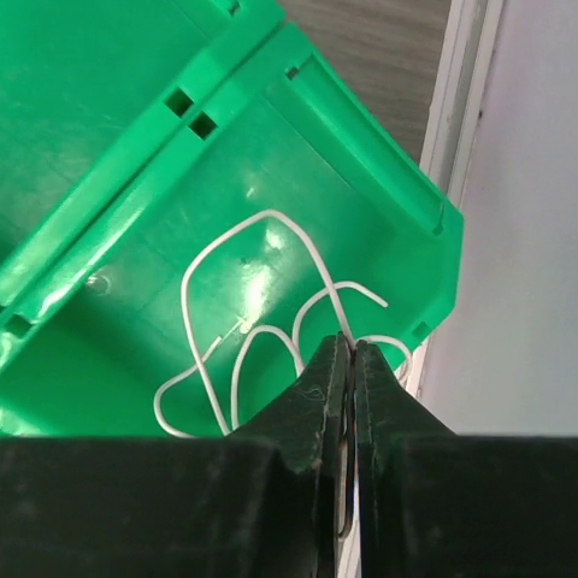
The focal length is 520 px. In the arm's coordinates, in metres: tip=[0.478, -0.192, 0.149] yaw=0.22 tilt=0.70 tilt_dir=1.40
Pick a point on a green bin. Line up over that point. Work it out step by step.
Green bin: at (366, 133)
Where the gripper would land: (280, 267)
Gap right in the image: about 0.034 m
Gap up in the image: about 0.064 m
Image right, in the arm's axes = (cos(yaw), sin(yaw)) = (cos(0.22), sin(0.22)) = (0.976, 0.218)
Image up, in the arm's axes = (-sin(yaw), cos(yaw)) = (-0.218, 0.976)
Move = gap right * image right + gap up * image up = 0.034 * (0.976, 0.218) + 0.064 * (-0.218, 0.976) = (0.019, 0.070) m
Goal = tip + move = (0.478, -0.192) + (0.019, 0.070) = (0.497, -0.122) m
Length of the move = sqrt(0.019^2 + 0.070^2) = 0.073 m
Already lined up (within 0.02 m)? 0.073 >= 0.02, so no
